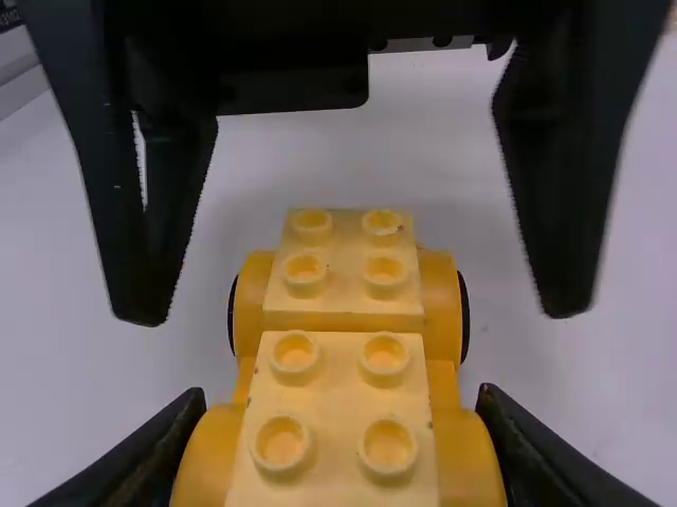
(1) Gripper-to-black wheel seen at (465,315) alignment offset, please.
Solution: right 3.1 centimeters / up 1.4 centimeters
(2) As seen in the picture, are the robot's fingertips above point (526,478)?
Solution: yes
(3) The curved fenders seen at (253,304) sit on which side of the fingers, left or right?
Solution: left
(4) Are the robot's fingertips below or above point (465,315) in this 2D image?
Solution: below
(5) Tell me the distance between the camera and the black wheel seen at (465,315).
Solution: 10.6 centimeters
